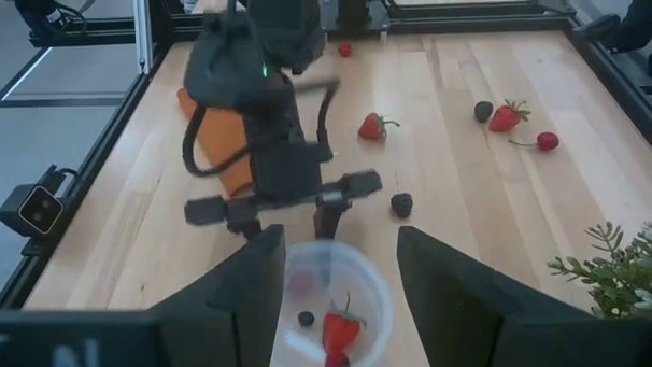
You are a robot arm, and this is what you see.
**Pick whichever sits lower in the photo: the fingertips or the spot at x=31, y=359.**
the spot at x=31, y=359

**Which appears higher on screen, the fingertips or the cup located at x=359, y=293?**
the fingertips

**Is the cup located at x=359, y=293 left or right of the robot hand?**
right

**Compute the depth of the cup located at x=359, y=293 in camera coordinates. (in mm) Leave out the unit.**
285

